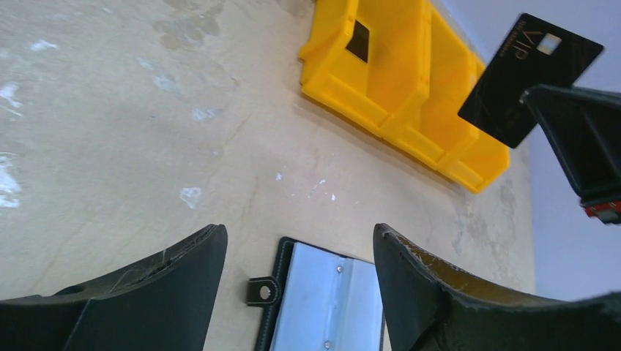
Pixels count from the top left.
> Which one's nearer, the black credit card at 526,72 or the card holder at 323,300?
The black credit card
